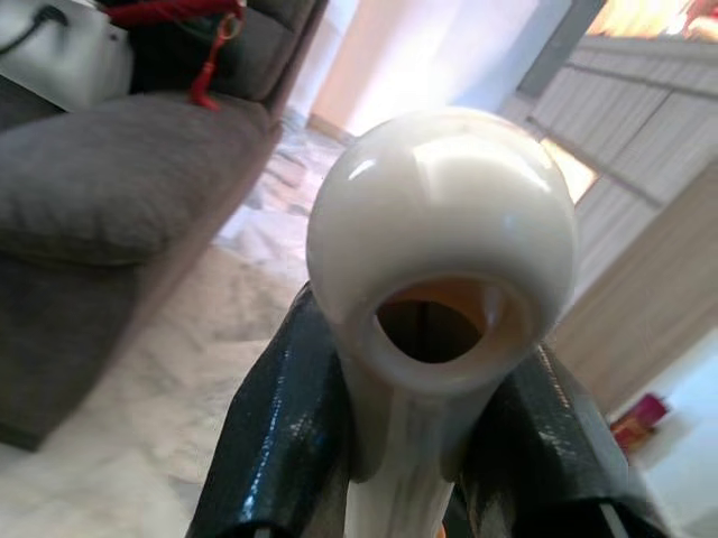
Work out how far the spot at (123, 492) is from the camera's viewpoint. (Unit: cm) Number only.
77.4
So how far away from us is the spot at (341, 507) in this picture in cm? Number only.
6.8
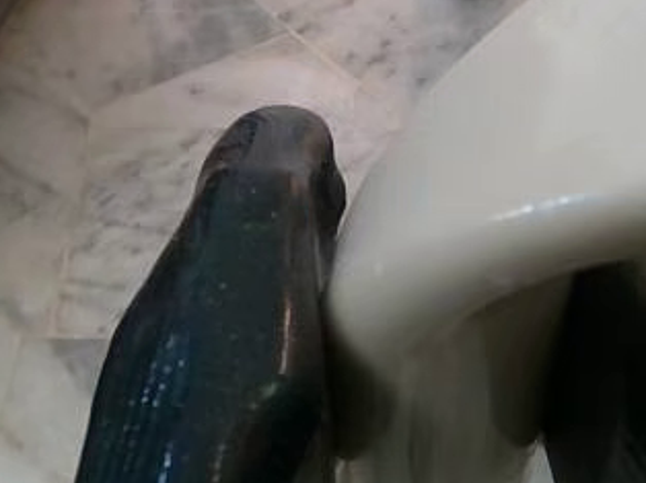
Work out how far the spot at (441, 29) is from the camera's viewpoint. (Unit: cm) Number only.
118.0
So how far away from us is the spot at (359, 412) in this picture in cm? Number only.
7.1
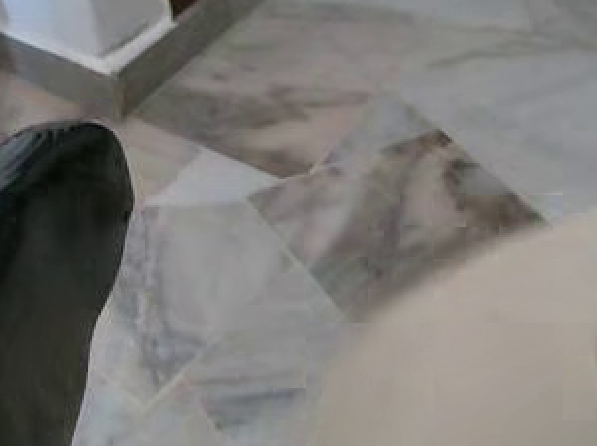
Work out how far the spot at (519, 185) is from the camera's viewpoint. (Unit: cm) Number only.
110.6
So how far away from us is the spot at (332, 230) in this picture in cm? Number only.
105.7
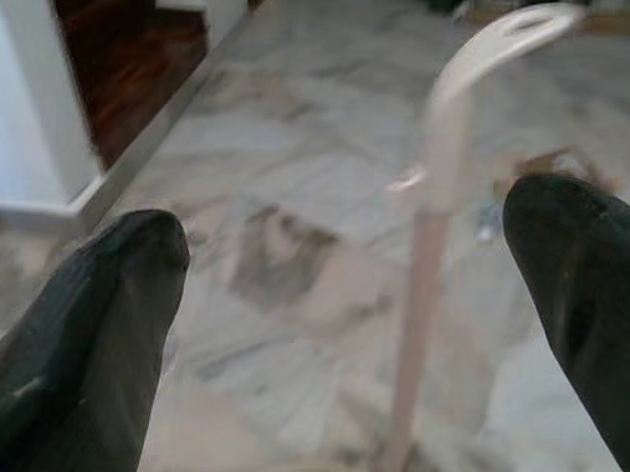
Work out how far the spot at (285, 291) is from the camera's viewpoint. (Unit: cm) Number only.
110.8
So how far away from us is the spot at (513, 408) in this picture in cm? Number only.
92.9
